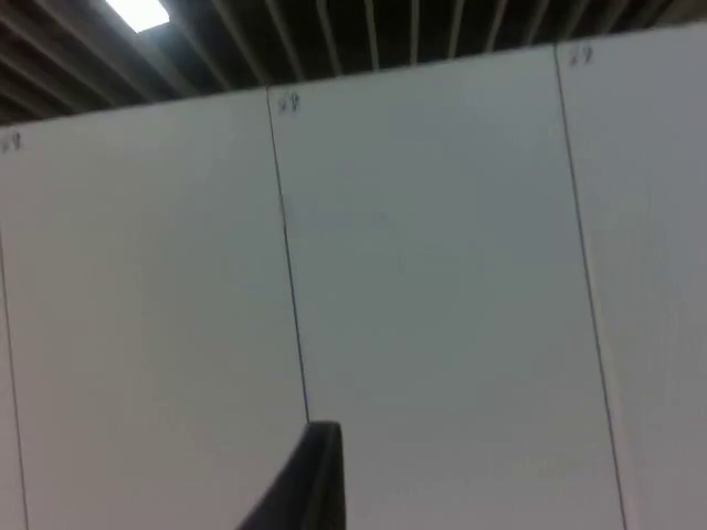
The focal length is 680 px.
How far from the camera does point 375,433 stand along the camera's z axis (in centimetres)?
60.9

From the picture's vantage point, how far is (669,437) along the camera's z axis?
0.588 m

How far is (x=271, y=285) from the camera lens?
0.623 m

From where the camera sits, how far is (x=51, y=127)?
0.646 m

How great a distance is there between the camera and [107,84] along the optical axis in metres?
3.078

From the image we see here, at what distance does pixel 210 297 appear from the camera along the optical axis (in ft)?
2.052

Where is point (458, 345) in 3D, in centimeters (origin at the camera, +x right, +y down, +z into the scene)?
(9.1, 6.1, 60.9)

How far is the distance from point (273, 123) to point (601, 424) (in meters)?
0.400

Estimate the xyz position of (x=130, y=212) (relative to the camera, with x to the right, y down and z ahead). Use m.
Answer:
(-0.212, -0.060, 0.636)

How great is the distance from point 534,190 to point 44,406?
0.487m

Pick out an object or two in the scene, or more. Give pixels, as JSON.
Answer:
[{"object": "lamp", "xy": [138, 14]}]

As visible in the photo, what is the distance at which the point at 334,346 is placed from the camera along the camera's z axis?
616 millimetres

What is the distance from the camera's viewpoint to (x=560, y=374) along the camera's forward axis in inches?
23.70

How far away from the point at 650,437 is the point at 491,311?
6.75 inches

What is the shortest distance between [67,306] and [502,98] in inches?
17.37
